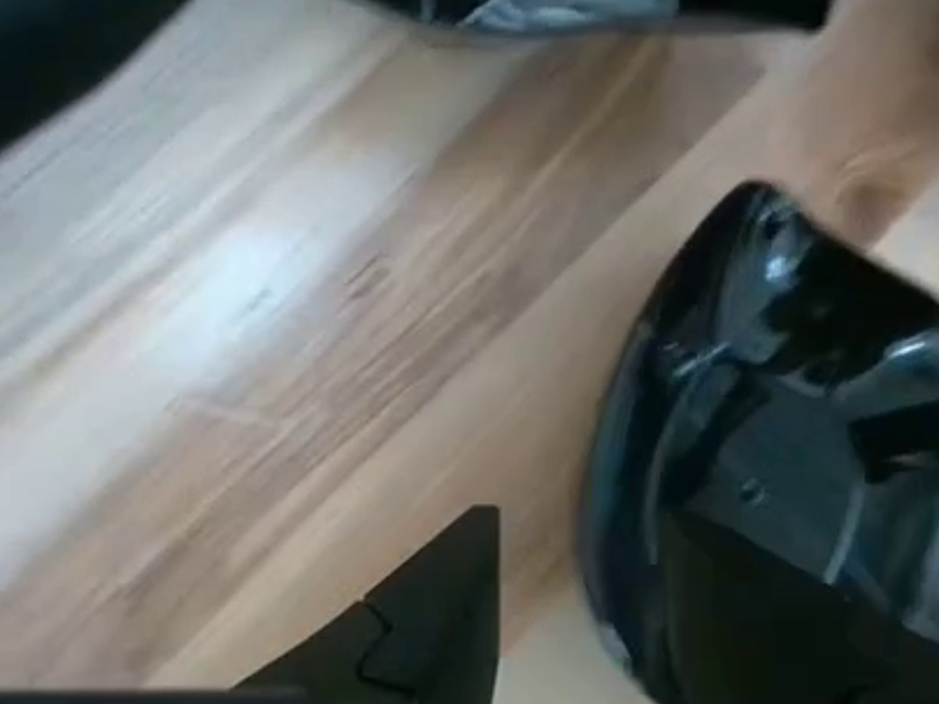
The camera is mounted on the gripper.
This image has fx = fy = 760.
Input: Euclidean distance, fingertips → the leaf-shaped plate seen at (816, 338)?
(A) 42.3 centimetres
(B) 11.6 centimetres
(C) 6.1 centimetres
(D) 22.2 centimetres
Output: (C) 6.1 centimetres
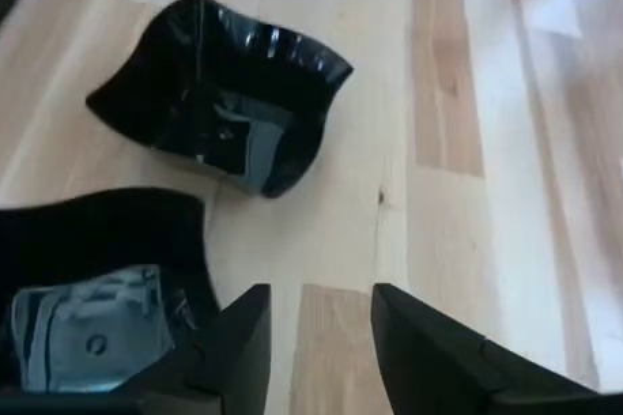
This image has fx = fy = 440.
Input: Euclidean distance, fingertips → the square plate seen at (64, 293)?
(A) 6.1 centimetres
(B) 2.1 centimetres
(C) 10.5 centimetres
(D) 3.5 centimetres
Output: (C) 10.5 centimetres
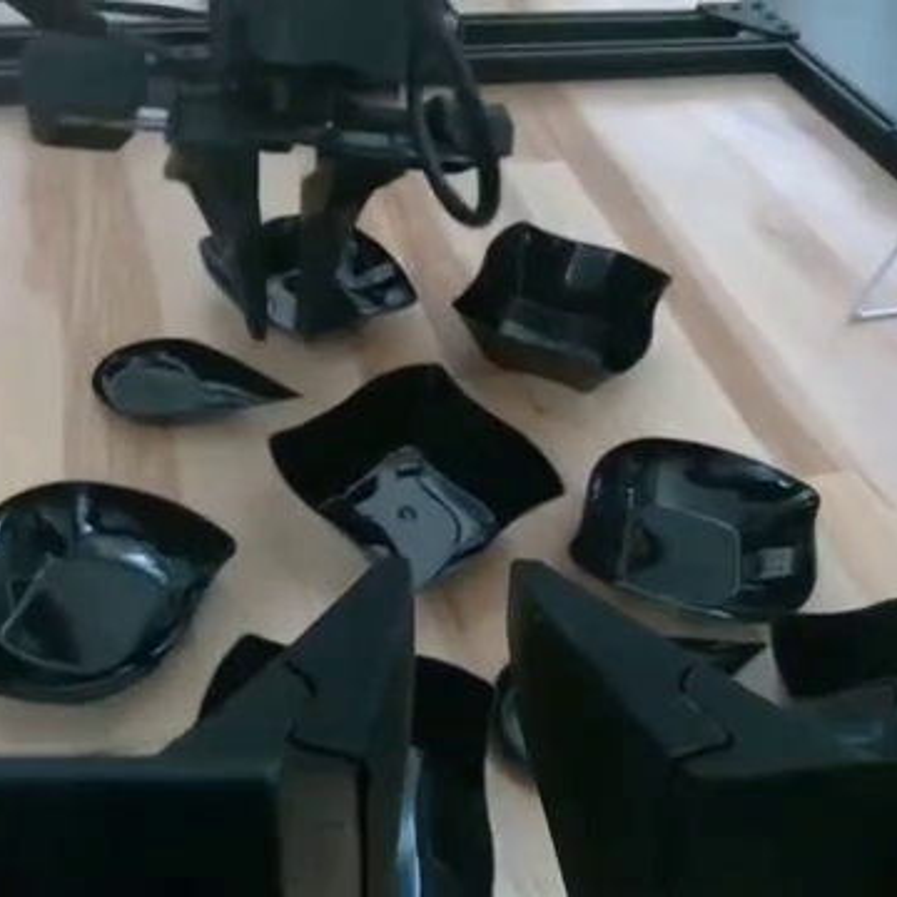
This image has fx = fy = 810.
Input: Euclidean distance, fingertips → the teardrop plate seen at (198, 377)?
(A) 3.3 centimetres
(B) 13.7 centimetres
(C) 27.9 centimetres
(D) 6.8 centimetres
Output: (C) 27.9 centimetres
